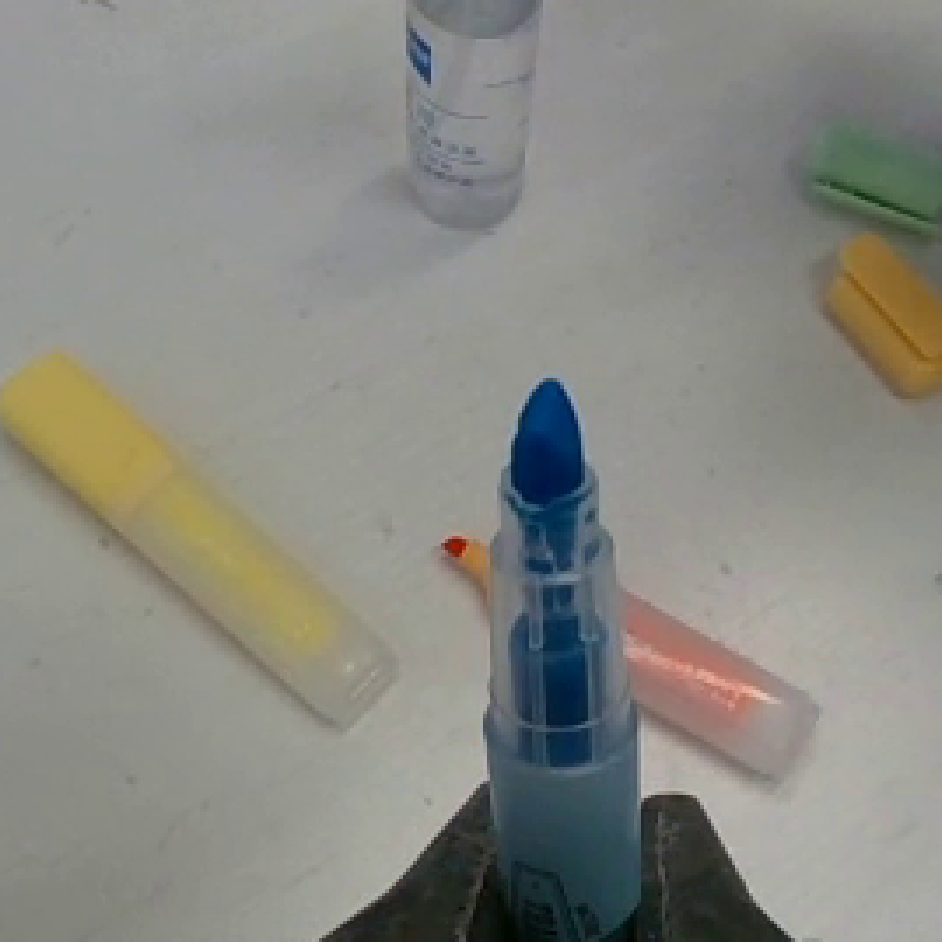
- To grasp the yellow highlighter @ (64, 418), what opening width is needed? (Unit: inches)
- Roughly 0.9 in
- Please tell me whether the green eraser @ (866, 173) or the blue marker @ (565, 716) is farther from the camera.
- The green eraser
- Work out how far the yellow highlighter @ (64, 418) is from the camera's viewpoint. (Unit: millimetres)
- Roughly 332 mm
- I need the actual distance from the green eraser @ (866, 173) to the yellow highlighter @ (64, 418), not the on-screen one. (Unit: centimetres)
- Roughly 22.5 cm
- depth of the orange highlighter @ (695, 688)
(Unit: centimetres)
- Roughly 34.4 cm
